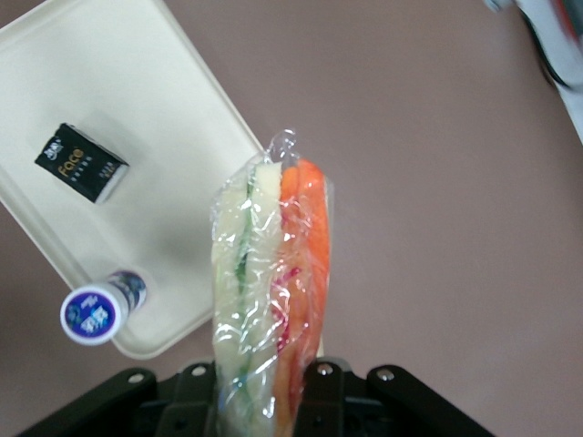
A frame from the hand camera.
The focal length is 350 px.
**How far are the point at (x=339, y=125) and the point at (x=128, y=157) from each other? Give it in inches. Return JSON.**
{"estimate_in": 10}

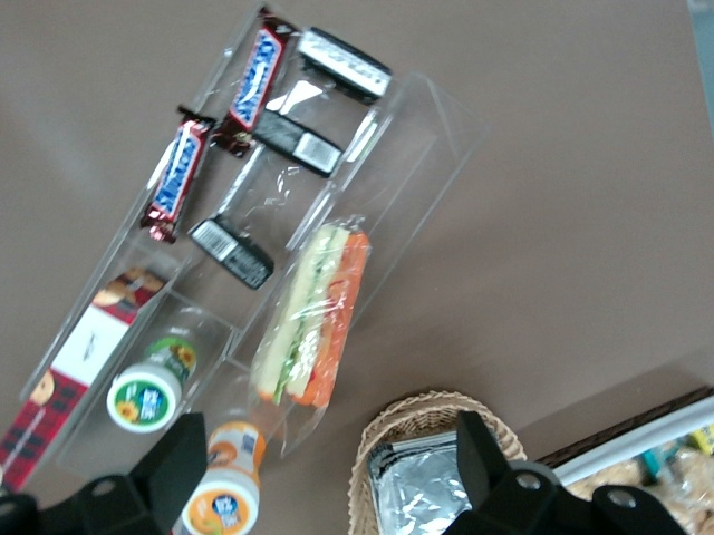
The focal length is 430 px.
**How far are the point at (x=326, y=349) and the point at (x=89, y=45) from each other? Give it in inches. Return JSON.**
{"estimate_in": 16}

